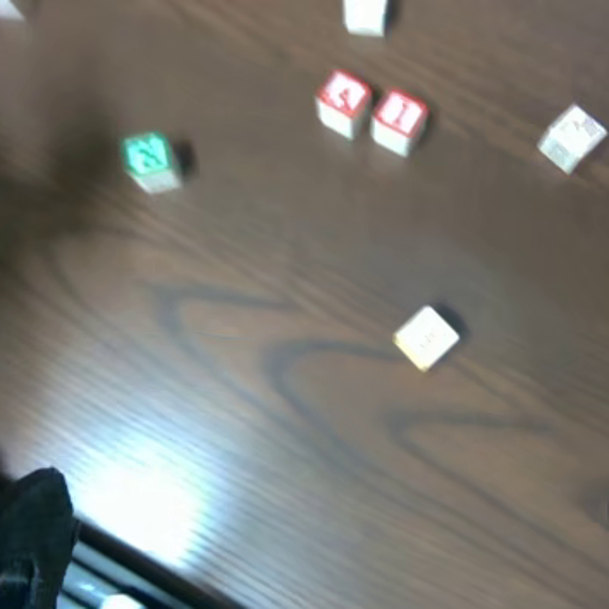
### Would a sideways shift to the camera's left take the gripper away from or toward the block at (575, 135)?
A. toward
B. away from
B

### If the robot grabbed the block at (575, 135) when it meant to grab the cube at (399, 117), did it err to the left or right?
A. right
B. left
A

